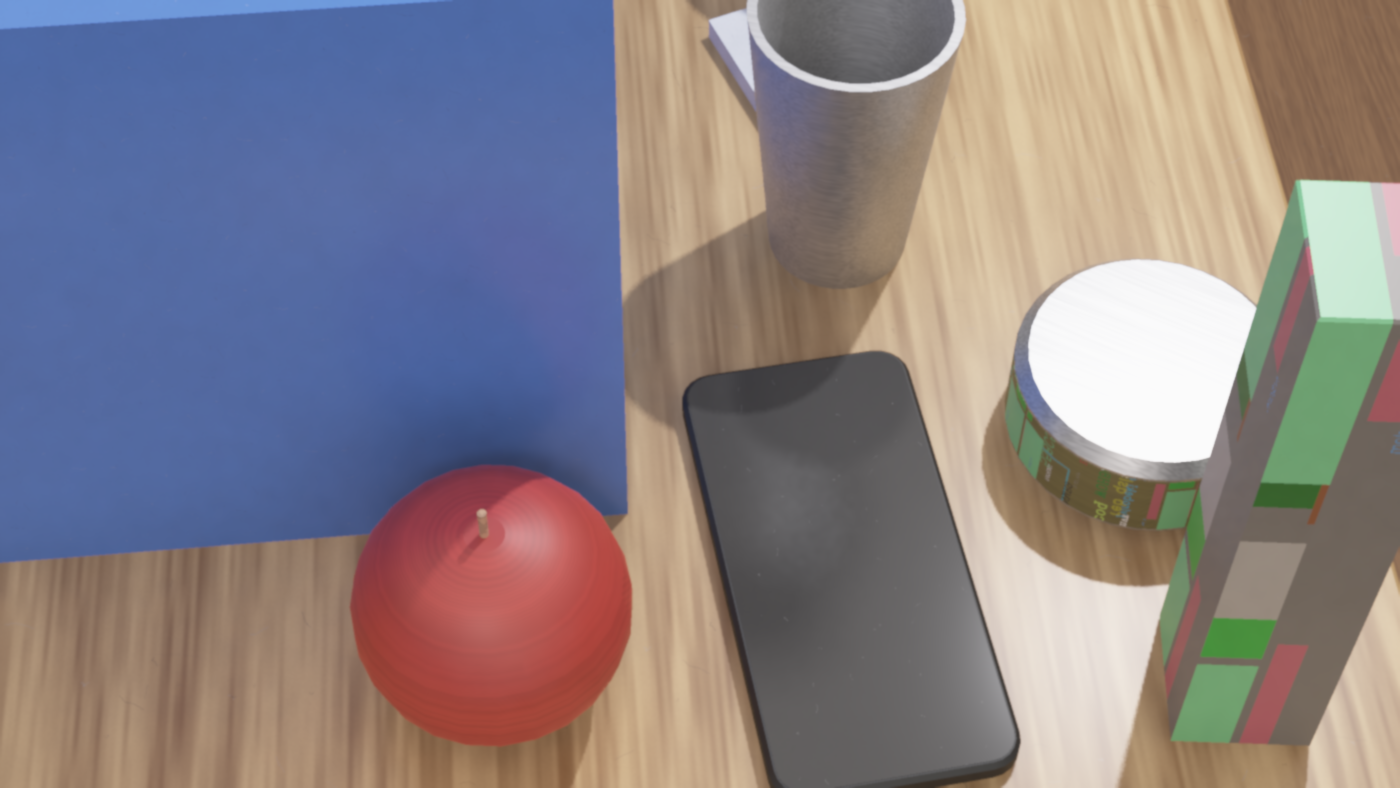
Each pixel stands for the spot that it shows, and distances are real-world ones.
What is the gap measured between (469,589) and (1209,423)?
0.23m

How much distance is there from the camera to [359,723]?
0.69 metres

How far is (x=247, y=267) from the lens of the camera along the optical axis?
0.62 metres

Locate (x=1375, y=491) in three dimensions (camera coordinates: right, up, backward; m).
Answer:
(0.165, -0.024, -0.582)

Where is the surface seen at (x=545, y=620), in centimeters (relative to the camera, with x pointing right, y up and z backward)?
(-4.1, -6.0, -63.6)

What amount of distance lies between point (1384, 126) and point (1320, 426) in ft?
4.91

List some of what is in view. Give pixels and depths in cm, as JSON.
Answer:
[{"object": "cup", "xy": [845, 133], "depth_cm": 71.4}, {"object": "can", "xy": [1125, 387], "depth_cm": 71.9}]

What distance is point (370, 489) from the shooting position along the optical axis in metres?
0.71

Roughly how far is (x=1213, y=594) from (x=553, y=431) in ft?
0.63

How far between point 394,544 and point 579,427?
0.242ft

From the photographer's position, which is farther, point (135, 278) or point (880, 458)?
point (880, 458)

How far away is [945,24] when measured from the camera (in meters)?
0.73

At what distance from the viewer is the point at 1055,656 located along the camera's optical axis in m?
0.70

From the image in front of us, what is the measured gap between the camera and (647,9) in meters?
0.86

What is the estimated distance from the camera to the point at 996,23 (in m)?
0.86

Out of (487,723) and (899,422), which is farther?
(899,422)

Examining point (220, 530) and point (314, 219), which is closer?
point (314, 219)

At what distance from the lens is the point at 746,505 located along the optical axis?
2.379ft
